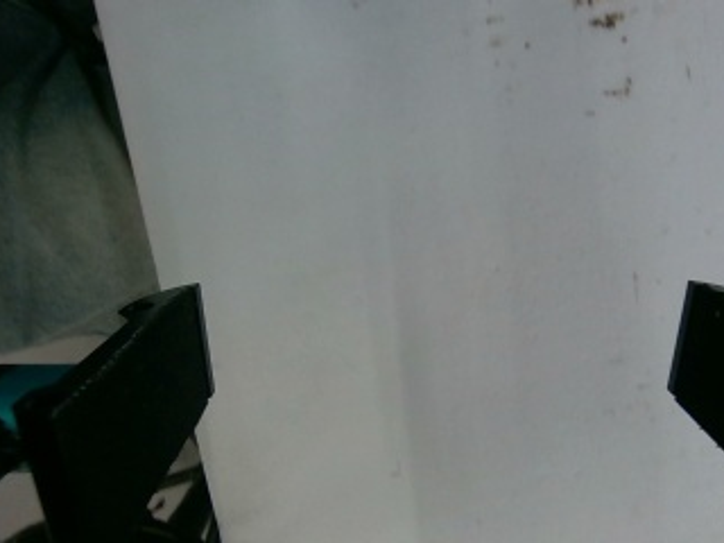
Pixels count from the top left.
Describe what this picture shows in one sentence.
A pale, flat surface with a few brown spots fills most of the view, with dark gripper fingers at the left and right and grey-green fabric at the upper left.
Which is farther out, the spot at pixel <159, 338> or the spot at pixel <600, 376>?
spot at pixel <600, 376>
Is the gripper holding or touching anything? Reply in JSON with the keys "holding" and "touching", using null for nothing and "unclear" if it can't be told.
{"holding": null, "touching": "unclear"}
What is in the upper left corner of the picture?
Dark grey-green fabric
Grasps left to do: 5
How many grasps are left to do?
There are 5 grasps left to do.
Which one is closer to the lens, the spot at pixel <82, 437> or the spot at pixel <512, 114>, in this image?
spot at pixel <82, 437>
Please report the distance between the lens and the white sheet at <451, 227>. Measure in cm. Digits only.
24.3
